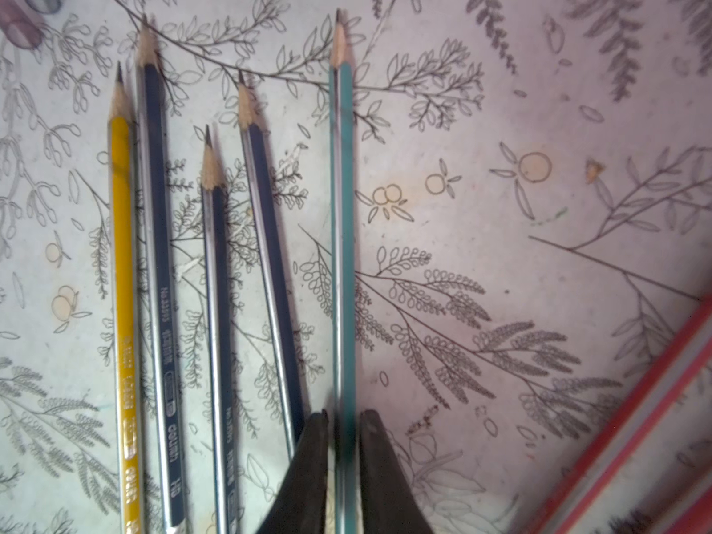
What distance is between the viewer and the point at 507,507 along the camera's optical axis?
95 mm

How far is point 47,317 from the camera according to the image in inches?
4.45

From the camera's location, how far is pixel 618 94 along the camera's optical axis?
0.085 meters

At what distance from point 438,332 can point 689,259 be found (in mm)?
69

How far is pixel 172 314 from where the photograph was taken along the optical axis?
4.18 inches

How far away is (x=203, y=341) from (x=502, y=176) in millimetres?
111

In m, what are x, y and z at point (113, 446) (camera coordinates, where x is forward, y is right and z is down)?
(0.113, -0.095, 0.065)

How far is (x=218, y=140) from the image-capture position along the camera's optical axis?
0.100 m

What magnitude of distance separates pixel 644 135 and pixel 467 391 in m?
0.083

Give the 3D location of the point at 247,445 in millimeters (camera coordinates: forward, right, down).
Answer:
(106, -39, 59)

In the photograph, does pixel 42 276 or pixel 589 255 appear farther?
pixel 42 276

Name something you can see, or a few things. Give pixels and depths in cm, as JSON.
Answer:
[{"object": "yellow pencil", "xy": [121, 277], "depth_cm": 10.0}, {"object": "teal pencil", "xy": [343, 232], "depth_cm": 9.4}]

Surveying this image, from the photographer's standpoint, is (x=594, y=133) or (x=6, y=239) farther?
(x=6, y=239)

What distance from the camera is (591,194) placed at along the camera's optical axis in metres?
0.087

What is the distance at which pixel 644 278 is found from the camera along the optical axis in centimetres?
8.7

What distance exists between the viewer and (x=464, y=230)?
0.302ft

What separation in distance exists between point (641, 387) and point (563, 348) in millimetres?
22
